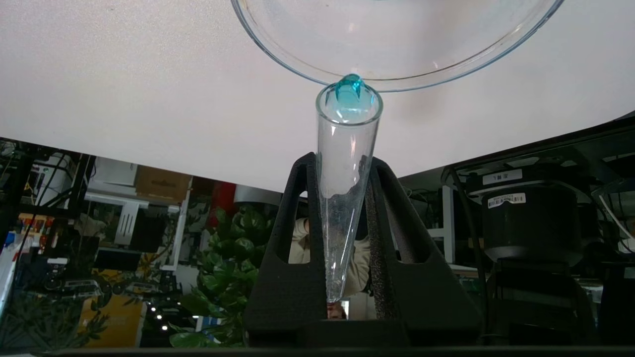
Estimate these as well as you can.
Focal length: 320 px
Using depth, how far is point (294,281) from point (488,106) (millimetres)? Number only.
194
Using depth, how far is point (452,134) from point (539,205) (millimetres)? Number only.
128
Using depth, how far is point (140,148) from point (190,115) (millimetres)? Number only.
135
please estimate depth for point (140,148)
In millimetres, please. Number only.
362
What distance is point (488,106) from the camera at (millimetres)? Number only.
212
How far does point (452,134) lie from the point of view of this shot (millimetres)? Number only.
256
